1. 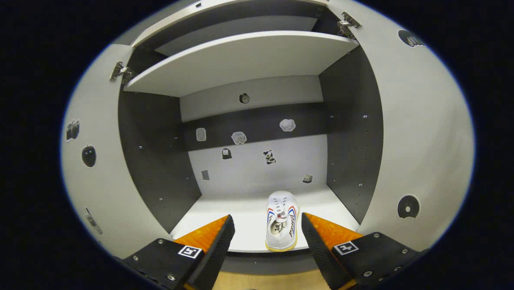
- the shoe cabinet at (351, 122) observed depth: 27.2 centimetres
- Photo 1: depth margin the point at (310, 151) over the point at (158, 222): 22.8 centimetres
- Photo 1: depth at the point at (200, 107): 44.9 centimetres
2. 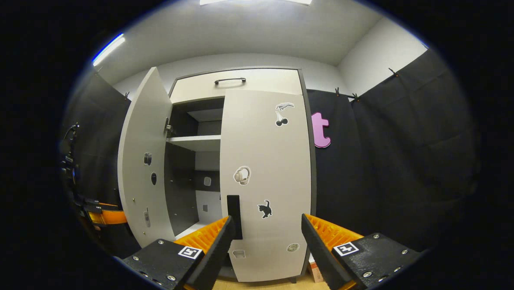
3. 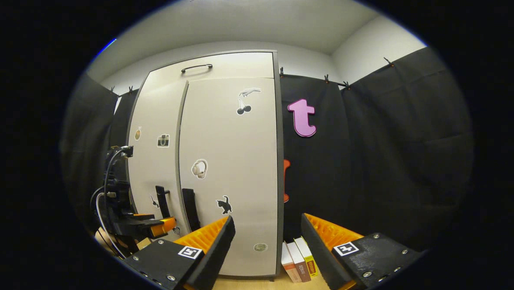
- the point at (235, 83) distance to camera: 36.4 centimetres
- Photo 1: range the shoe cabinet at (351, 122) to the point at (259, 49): 27.1 centimetres
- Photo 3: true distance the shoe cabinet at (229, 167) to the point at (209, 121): 14.1 centimetres
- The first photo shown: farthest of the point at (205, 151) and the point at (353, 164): the point at (205, 151)
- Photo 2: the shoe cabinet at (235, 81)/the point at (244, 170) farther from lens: the shoe cabinet at (235, 81)
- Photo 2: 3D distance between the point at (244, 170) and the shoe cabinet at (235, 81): 35.9 centimetres
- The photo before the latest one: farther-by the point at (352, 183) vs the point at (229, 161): 39.3 centimetres
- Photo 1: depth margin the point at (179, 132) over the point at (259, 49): 22.4 centimetres
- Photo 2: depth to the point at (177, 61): 175.8 centimetres
